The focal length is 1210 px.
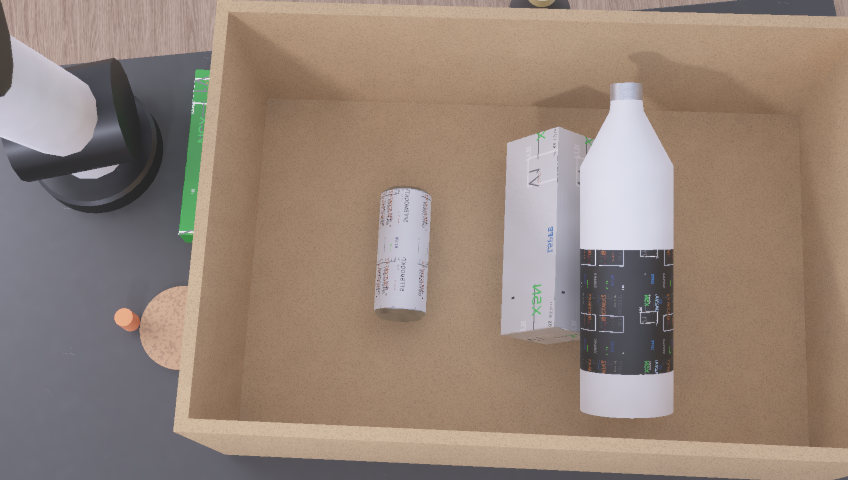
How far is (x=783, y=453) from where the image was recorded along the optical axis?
1000mm

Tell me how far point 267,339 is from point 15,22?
1.201m

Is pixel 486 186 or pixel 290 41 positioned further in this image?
pixel 486 186

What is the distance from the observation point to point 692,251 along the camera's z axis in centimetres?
127.0

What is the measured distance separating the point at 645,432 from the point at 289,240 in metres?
0.421

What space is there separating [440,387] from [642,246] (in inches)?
10.58

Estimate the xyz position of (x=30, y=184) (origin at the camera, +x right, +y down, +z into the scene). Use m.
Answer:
(-0.430, -0.061, 1.323)

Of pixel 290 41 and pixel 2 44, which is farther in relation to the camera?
pixel 290 41

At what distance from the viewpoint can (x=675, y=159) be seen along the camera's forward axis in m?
1.297

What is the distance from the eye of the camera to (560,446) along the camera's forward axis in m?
1.009

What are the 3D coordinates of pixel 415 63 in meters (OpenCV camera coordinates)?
(-0.009, -0.178, 1.220)

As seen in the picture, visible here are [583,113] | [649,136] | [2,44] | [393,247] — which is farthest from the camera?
[583,113]

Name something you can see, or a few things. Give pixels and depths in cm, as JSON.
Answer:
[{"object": "cap", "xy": [127, 319], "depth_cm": 125.0}, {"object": "box", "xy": [543, 237], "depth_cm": 119.2}]

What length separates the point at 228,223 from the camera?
115.9 cm

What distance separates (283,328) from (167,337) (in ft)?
0.400

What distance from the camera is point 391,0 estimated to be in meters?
2.174

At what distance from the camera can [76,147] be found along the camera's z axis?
117.3cm

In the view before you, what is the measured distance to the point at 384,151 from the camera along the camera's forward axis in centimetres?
131.3
